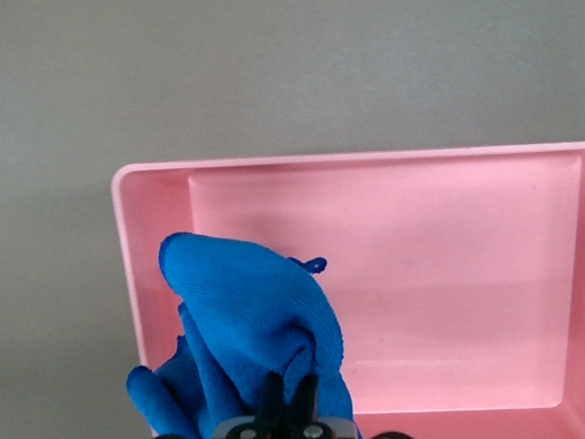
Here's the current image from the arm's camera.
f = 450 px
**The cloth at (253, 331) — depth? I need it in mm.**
148 millimetres

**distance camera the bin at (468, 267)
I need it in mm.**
345 millimetres

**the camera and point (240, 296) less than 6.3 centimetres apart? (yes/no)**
no

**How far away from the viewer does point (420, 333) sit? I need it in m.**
0.360 metres

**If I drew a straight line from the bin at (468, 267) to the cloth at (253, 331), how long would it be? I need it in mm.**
249 millimetres

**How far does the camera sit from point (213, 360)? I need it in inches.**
6.3 inches

